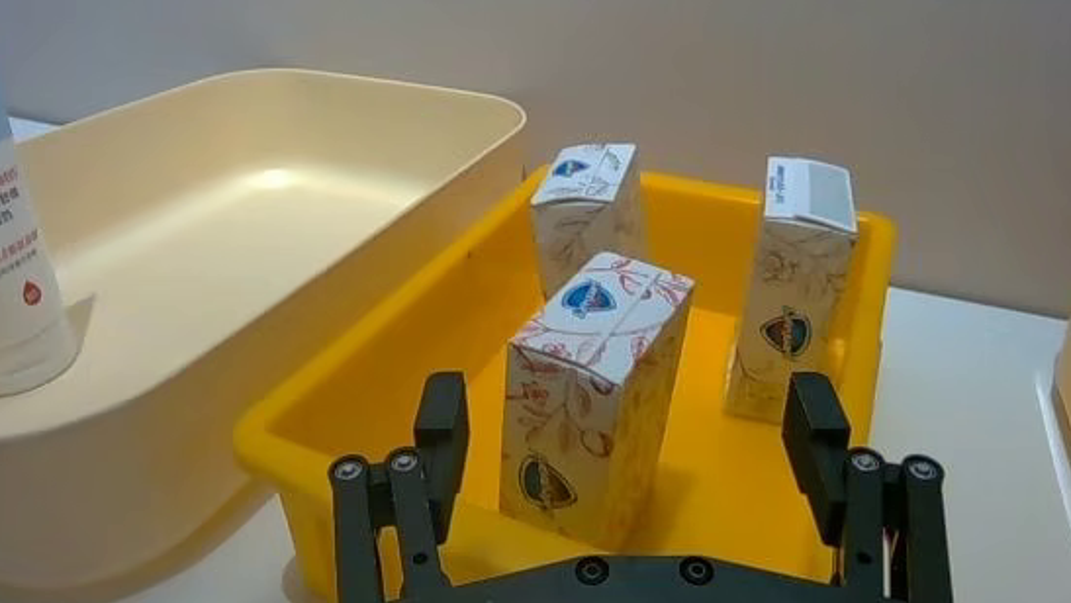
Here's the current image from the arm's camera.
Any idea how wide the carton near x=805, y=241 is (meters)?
Approx. 0.032 meters.
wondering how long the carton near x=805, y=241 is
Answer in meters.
Approx. 0.110 meters.
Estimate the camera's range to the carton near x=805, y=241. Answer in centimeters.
Approx. 28.7 centimeters.
